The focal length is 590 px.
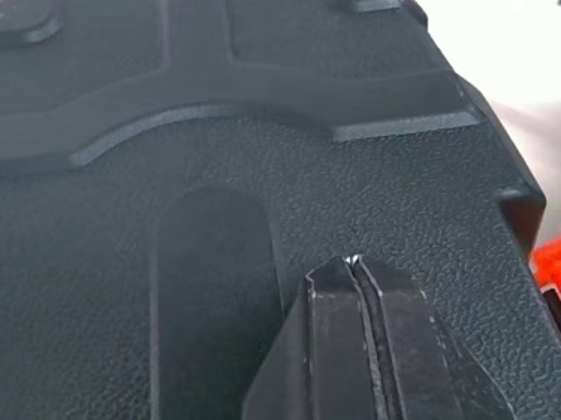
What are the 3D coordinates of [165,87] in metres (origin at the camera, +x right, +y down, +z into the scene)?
(-0.025, -0.026, 0.131)

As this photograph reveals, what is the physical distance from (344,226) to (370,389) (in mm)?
48

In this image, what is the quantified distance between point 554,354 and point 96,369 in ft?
0.230

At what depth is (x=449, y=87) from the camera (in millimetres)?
129

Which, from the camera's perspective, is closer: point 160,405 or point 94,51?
point 160,405

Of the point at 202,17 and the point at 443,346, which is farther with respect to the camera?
the point at 202,17

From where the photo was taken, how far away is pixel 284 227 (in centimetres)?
10.6

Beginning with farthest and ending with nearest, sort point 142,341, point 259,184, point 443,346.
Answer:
1. point 259,184
2. point 142,341
3. point 443,346

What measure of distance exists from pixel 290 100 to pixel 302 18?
35 millimetres

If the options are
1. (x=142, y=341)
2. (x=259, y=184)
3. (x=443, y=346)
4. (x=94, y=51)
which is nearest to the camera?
(x=443, y=346)

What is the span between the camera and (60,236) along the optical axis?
105 mm

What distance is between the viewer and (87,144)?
0.389 feet

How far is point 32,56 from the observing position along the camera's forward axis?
0.145m

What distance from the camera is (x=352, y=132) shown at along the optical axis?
121 millimetres

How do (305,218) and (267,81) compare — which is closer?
(305,218)

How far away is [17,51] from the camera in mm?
148

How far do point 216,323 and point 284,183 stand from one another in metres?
0.033

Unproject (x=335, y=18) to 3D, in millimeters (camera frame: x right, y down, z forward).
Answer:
(14, -48, 151)

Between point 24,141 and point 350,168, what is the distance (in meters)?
0.065

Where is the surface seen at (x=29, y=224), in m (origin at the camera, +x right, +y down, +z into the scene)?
(-0.045, 0.003, 0.108)

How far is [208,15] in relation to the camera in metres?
0.152

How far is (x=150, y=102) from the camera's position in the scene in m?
0.127

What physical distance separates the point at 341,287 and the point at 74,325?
0.043 meters
